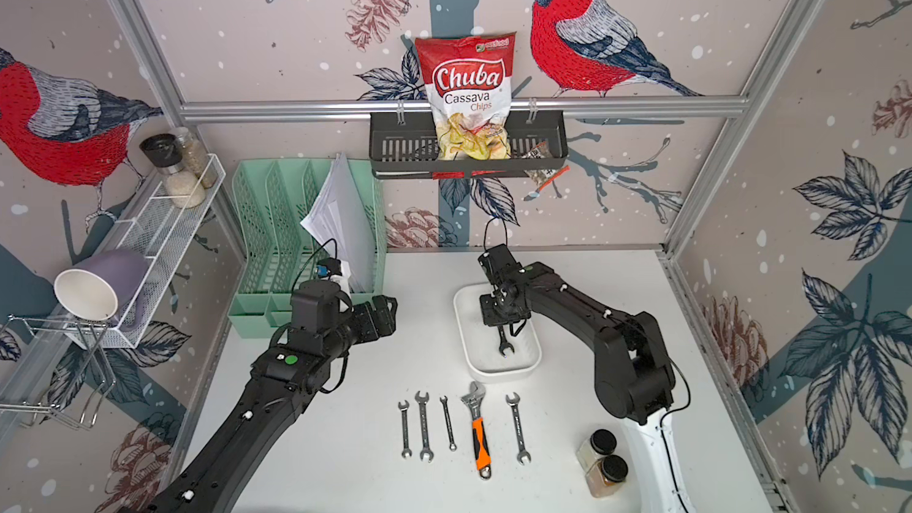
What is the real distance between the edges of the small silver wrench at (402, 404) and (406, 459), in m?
0.109
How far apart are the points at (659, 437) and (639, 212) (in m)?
0.774
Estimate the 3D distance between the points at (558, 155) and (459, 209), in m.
0.339
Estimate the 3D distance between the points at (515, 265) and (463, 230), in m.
0.424
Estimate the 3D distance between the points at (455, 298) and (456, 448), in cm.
33.8
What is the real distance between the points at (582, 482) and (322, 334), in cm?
57.9
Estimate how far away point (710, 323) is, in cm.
111.4
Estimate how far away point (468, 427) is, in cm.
91.7
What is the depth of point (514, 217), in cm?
123.1
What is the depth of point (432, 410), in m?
0.939
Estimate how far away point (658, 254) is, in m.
1.239
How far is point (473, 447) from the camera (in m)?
0.878
